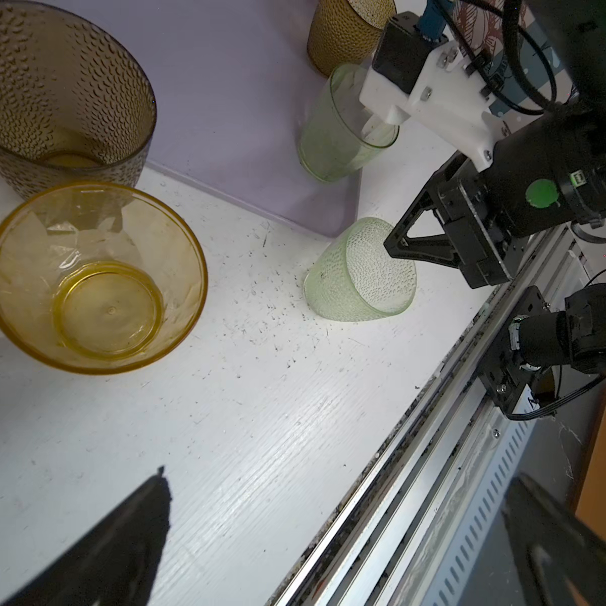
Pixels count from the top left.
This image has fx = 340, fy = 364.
Looking at the picture, would you say the dimpled translucent brown tumbler at (47, 89) is left or right of the lilac tray at (222, 57)?
(1) right
(2) left
2

Can you tell whether the lilac tray at (222, 57) is farther from the camera or closer to it than the dimpled translucent brown tumbler at (47, 89)?
(1) farther
(2) closer
1

